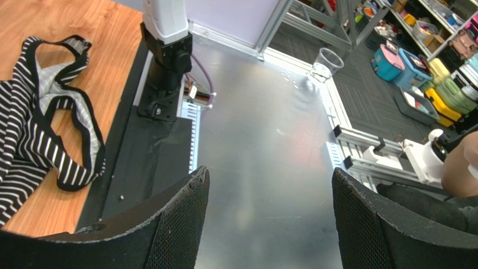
[INFO] sideways move to the striped fabric at <20, 147>: left: 330 mm
[INFO] the striped fabric at <20, 147> along-axis distance ahead of gripper: 148 mm
